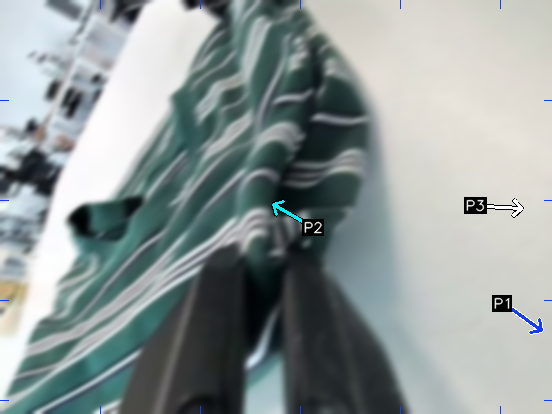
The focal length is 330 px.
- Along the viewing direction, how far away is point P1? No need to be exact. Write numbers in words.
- Eight centimetres.
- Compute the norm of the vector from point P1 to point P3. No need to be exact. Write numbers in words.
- Three centimetres.
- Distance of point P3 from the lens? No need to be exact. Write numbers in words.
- Nine centimetres.
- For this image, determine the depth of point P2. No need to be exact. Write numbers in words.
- Nine centimetres.
